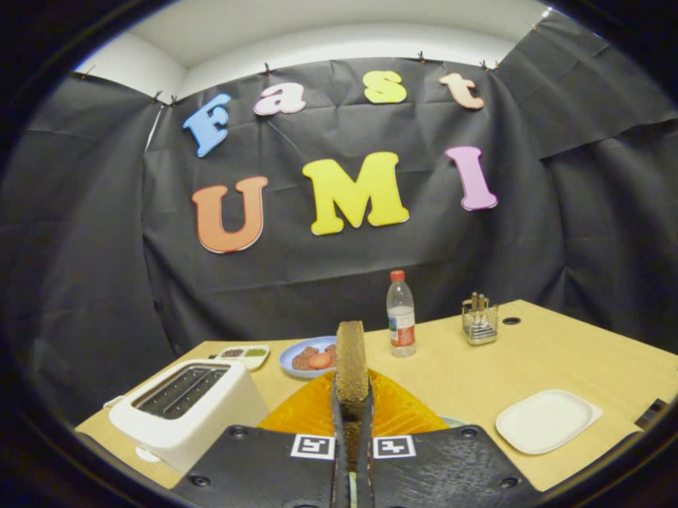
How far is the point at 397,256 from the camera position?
0.868m

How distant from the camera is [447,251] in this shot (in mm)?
861

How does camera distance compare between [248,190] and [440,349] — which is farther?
[248,190]

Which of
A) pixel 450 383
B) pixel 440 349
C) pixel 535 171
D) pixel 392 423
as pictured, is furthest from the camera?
pixel 535 171

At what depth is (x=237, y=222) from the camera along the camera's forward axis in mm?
877

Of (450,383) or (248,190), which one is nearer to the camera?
(450,383)

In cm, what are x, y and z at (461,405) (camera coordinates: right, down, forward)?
(19.3, 28.6, 29.4)

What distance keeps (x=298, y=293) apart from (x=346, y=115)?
835 millimetres

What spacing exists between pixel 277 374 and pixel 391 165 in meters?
0.872

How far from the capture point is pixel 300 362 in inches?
21.32

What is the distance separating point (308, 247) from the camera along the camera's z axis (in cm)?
87.5

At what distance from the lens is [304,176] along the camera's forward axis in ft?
2.912

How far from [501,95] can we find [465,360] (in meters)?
1.361

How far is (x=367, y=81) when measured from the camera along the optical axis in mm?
861

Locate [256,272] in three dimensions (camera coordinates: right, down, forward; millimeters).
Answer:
(-301, 76, 863)

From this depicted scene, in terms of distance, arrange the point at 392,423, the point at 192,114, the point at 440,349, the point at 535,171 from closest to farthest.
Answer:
the point at 392,423
the point at 440,349
the point at 535,171
the point at 192,114

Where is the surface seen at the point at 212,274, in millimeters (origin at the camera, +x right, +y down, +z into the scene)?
(-485, 85, 854)

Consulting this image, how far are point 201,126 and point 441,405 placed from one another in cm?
139.3

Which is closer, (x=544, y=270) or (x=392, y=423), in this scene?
(x=392, y=423)

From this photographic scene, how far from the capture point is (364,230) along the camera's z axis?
880 mm

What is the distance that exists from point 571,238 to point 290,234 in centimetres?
117.5

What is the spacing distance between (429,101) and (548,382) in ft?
3.964

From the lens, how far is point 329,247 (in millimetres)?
876
